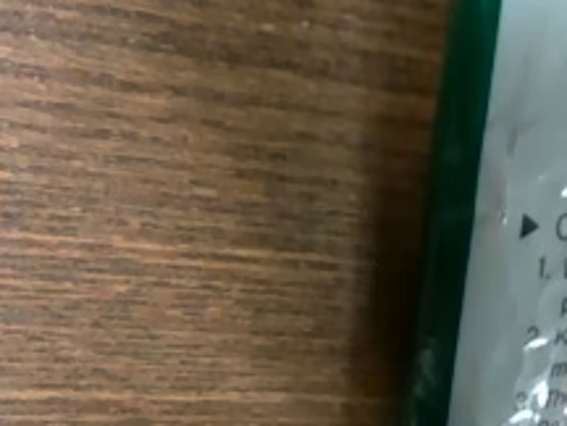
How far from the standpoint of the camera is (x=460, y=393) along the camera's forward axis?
81 millimetres

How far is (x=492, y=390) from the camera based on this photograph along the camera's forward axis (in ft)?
0.27

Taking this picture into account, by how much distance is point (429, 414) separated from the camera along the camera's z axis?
0.272 feet

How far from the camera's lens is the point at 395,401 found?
8.6 cm

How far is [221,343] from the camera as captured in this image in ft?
0.27

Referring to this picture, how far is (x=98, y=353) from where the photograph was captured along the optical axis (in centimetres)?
8.0

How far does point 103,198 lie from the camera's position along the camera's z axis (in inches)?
3.02

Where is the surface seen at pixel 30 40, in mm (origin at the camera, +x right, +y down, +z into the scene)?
(-19, -13, 73)

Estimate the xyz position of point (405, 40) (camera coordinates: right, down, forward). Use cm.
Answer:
(1.1, -1.5, 7.6)

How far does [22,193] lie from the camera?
0.08 meters

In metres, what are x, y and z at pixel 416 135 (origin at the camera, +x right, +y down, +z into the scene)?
(0.012, -0.007, 0.079)

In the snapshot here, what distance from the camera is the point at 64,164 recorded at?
76 millimetres

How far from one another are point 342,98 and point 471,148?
0.040ft

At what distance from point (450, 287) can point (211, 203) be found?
0.02 meters

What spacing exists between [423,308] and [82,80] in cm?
3.6

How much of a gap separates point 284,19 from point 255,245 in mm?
20
